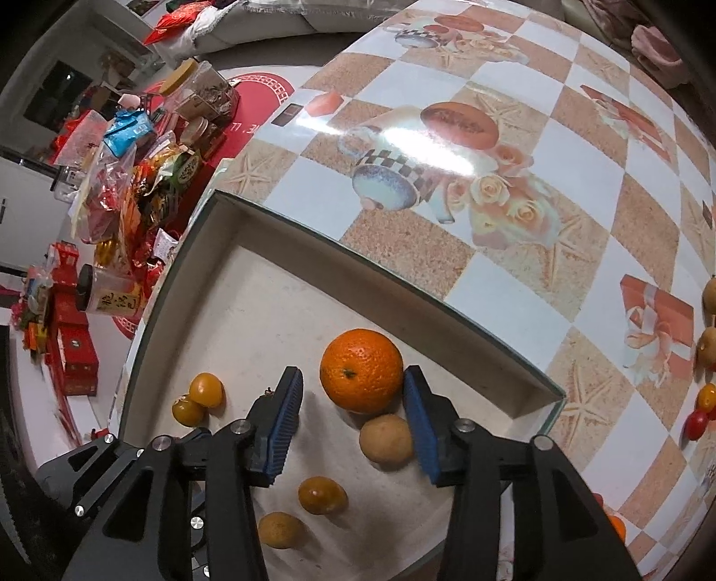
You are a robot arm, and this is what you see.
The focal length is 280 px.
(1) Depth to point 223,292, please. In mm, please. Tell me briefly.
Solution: Looking through the camera, point 223,292 is about 167 millimetres away.
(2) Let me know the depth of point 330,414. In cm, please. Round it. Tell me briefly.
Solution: Along the camera's viewing axis, point 330,414 is 13 centimetres out.
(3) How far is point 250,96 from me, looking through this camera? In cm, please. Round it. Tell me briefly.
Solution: Point 250,96 is at a depth of 49 centimetres.
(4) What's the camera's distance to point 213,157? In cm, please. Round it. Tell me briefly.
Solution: Seen from the camera, point 213,157 lies at a depth of 47 centimetres.
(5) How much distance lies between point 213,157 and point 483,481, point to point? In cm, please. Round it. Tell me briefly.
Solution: The actual distance between point 213,157 and point 483,481 is close to 64 centimetres.
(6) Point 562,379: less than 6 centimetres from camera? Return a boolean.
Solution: False
